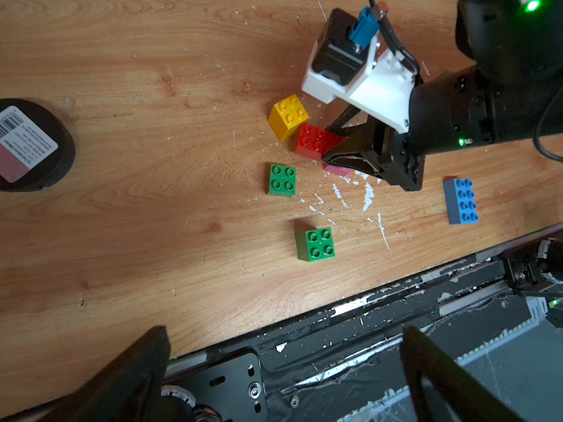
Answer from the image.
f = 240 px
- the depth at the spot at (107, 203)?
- 0.246 metres.
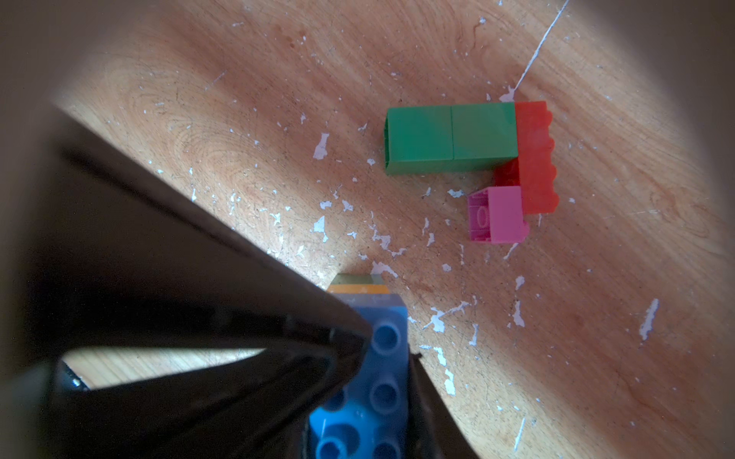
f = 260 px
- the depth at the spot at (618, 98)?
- 0.183 metres.
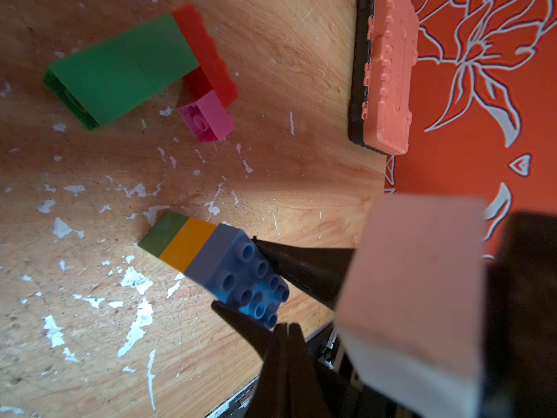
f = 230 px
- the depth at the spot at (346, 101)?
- 0.387 metres.
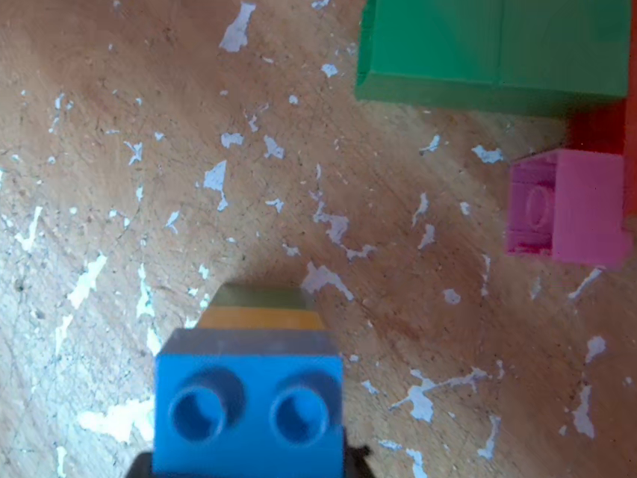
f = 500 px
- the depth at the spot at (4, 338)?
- 0.172 metres.
